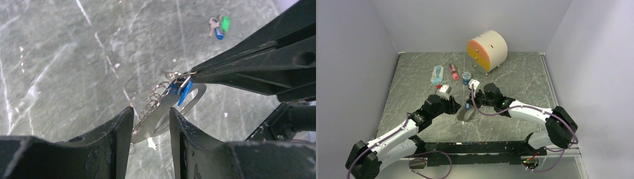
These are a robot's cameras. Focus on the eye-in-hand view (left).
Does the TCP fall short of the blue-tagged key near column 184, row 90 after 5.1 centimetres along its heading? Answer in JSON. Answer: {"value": false}
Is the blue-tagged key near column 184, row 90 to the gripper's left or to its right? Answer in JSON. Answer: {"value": "right"}
